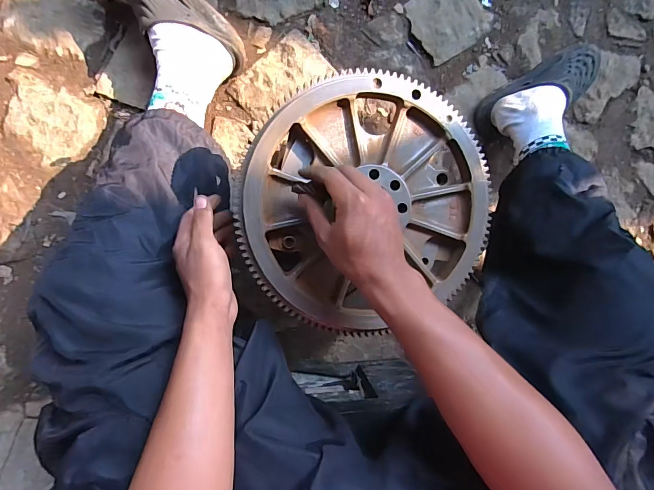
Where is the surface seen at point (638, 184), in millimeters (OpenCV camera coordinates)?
(690, -133, 831)

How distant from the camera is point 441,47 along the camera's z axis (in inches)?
29.79

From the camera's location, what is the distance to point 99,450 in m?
0.349

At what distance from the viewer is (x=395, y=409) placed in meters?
0.485

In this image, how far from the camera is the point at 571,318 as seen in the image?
44.2cm

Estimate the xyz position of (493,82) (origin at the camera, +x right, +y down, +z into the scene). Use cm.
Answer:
(34.3, -33.4, 78.0)

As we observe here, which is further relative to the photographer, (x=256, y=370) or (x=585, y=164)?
(x=585, y=164)

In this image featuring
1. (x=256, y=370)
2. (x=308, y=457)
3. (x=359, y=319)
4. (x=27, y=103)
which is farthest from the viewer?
(x=27, y=103)

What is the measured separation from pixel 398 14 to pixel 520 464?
2.543 ft

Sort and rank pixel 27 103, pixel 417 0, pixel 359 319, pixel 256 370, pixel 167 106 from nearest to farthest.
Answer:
pixel 256 370 < pixel 359 319 < pixel 167 106 < pixel 27 103 < pixel 417 0

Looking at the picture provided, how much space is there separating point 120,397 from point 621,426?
1.630ft

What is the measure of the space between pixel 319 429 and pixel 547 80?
0.726m

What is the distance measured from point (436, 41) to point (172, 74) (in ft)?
1.638

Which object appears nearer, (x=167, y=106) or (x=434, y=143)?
(x=434, y=143)

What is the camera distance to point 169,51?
604mm

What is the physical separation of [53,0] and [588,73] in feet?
3.236

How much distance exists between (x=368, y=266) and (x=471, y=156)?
221 millimetres

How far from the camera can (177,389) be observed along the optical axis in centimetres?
35.2

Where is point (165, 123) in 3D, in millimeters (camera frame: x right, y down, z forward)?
(-227, -171, 546)

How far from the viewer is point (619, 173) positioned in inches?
32.29

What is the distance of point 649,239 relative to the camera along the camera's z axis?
835 millimetres

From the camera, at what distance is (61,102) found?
0.668m
